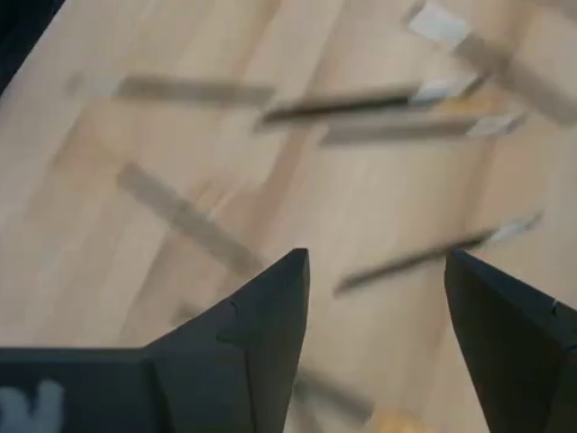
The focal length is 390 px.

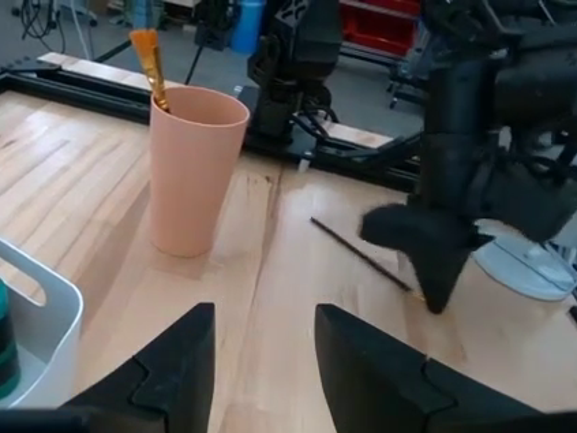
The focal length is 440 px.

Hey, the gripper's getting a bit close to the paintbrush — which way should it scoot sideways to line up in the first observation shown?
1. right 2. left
1
